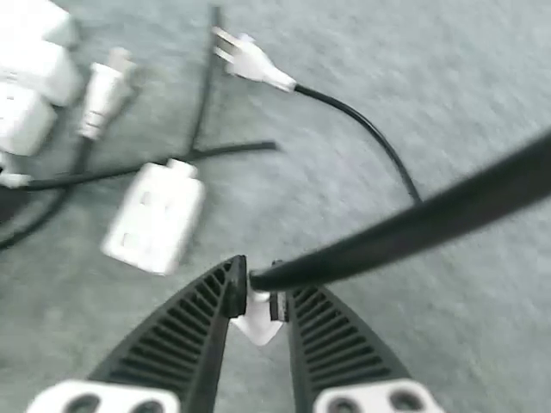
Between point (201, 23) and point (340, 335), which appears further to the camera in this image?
point (201, 23)

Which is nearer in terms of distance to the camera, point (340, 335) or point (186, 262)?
point (340, 335)

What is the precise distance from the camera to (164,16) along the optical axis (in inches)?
10.25

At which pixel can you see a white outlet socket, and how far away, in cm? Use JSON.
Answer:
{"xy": [156, 219], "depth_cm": 20.0}

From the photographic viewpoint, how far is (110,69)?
217 millimetres

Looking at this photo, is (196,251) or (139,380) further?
(196,251)

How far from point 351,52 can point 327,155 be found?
8.5 cm

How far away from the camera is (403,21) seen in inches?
11.56

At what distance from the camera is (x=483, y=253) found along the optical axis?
23.5 cm

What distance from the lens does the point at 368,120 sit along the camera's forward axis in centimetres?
25.5

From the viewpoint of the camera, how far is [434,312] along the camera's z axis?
0.22 metres

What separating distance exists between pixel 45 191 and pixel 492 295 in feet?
0.84

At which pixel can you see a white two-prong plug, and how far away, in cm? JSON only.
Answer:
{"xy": [255, 323], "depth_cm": 13.1}

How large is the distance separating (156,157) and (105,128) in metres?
0.03

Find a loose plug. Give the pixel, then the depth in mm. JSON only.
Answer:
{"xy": [250, 57], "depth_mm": 259}

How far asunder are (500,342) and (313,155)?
14.8 centimetres

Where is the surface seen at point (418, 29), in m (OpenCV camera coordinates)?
(0.110, -0.129, 0.293)

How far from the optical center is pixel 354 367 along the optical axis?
0.08 m

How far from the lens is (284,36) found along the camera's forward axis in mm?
271

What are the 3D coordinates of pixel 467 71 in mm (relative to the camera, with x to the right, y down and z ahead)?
(143, -95, 286)
